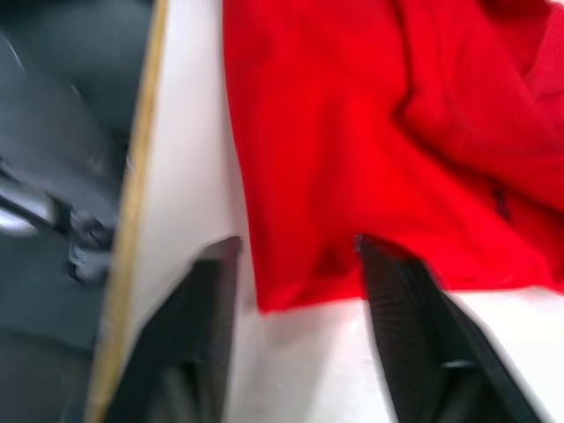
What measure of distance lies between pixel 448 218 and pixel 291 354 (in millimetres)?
79

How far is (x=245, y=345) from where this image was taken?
4.06 inches

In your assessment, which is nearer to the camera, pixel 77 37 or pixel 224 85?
pixel 224 85

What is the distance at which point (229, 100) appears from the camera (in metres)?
0.14

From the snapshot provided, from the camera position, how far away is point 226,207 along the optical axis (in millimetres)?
121

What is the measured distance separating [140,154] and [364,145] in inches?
3.35

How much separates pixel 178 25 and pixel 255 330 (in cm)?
14.0

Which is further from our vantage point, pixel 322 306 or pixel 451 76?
pixel 451 76

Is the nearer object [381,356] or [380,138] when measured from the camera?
[381,356]

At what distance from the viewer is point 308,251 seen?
0.355 ft

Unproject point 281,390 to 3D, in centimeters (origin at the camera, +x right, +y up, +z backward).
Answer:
(0.0, -5.3, -10.0)

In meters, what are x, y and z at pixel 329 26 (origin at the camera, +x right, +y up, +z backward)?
(0.021, 0.080, -0.150)

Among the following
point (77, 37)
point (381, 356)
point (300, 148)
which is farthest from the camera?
point (77, 37)

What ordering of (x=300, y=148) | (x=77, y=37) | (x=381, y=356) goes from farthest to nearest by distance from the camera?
(x=77, y=37), (x=300, y=148), (x=381, y=356)

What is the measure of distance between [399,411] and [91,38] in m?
1.05

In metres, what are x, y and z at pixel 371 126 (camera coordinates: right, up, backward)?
(0.036, 0.033, -0.138)

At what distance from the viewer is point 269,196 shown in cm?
11.5

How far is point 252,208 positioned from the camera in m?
0.12

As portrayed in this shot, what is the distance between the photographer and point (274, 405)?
0.10 m

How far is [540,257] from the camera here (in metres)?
0.13

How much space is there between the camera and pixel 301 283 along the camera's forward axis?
0.340 feet

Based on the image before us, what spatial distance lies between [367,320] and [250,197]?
0.179 ft

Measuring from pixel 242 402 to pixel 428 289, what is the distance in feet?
0.20
